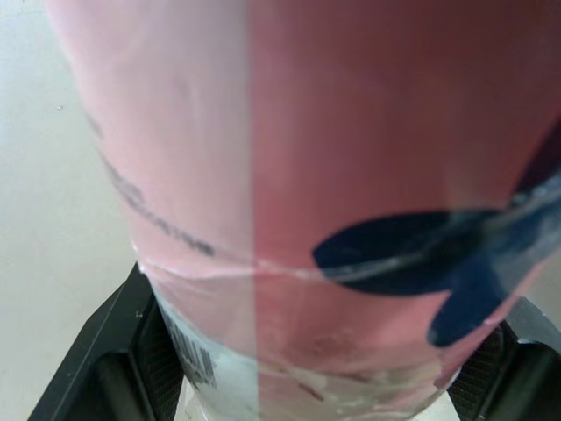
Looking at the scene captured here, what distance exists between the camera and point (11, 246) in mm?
115

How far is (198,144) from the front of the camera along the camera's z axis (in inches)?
2.18

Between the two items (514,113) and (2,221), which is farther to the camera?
(2,221)

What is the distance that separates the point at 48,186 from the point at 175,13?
101 millimetres

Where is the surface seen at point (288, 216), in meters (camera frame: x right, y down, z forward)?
(0.001, 0.001, 0.053)

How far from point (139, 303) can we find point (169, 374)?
0.017 metres

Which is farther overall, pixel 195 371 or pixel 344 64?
pixel 195 371

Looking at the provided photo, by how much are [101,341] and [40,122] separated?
10.6 centimetres

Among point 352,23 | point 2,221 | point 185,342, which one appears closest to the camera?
point 352,23

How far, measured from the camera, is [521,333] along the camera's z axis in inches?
2.38

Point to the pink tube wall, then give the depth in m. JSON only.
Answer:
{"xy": [307, 175], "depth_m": 0.052}

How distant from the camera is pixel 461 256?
0.061 metres

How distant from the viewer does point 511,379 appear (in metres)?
0.063

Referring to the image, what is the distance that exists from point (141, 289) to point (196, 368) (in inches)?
0.75

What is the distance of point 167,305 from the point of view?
0.064m

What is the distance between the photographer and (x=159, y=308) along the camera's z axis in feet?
0.216

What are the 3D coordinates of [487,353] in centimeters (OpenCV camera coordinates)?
(4.0, 2.7, 6.5)

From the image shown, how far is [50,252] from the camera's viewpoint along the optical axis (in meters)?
0.115
